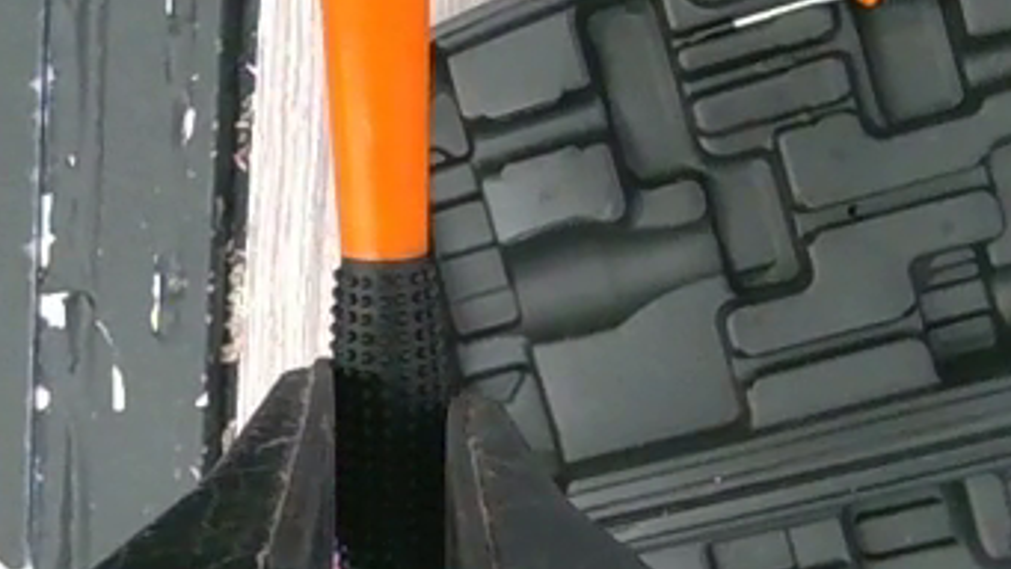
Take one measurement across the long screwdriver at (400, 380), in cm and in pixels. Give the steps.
Real size ≈ 1.3 cm
Edge pixels: (335, 383), (451, 378)
Size in pixels = √((451 - 335)² + (383 - 378)²) = 116 px
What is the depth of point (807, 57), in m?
0.357
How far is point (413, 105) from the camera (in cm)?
13.4
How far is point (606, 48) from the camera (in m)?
0.367
